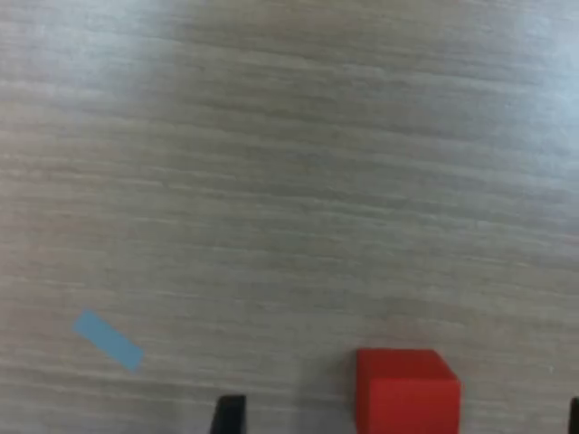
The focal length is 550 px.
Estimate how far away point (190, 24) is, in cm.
16.4
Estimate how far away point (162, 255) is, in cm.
17.1
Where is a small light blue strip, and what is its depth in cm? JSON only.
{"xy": [109, 339], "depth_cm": 17.3}
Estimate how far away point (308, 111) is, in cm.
16.8
